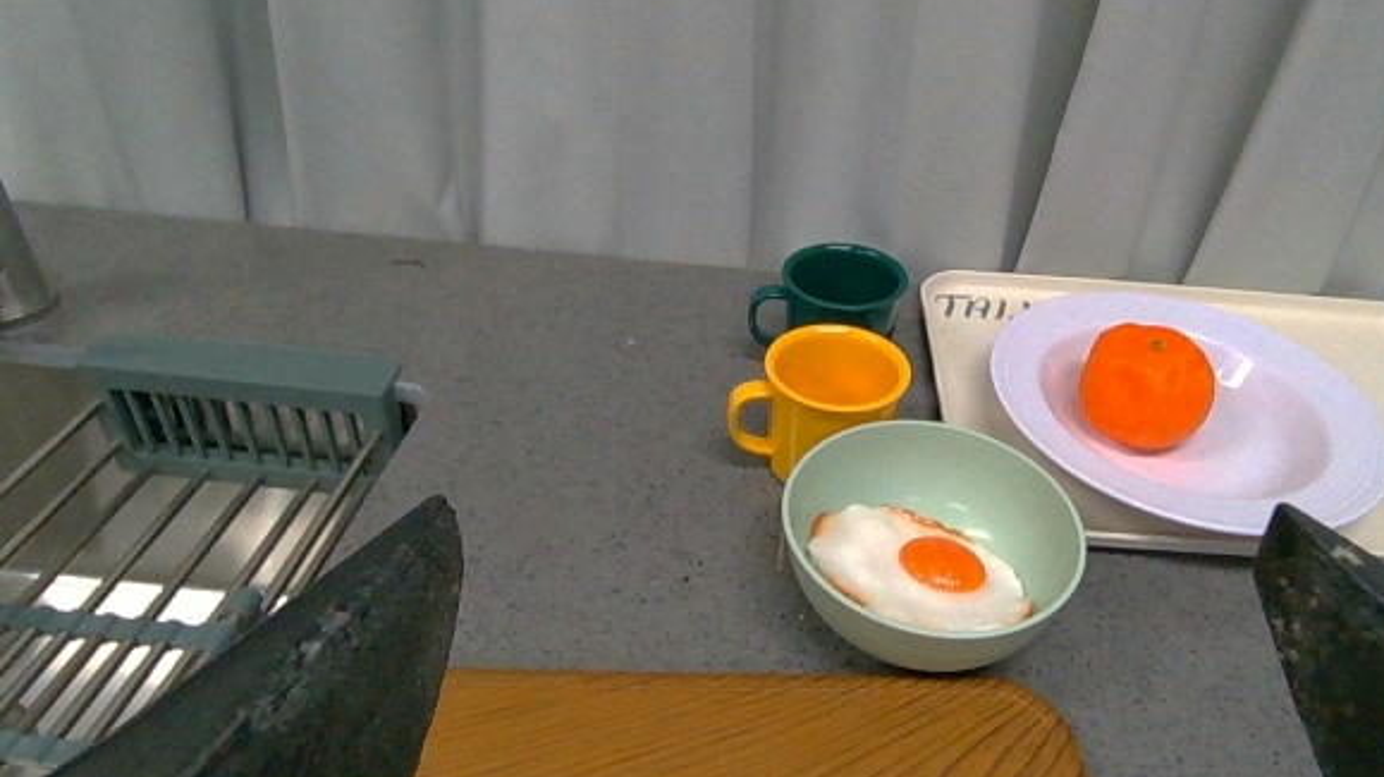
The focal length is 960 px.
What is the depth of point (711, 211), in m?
0.70
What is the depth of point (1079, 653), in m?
0.44
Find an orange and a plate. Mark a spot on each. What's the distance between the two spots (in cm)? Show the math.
Orange: pixel (1143, 381), depth ~ 52.8 cm
Plate: pixel (1294, 433), depth ~ 57.7 cm
Gap in the image plane ~ 11.7 cm
Depth gap = 57.7 - 52.8 = 4.9 cm
Straight-line distance = sqrt(gap in the image plane**2 + depth gap**2) = sqrt(11.7**2 + 4.9**2) = 12.7 cm
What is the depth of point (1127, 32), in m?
0.59
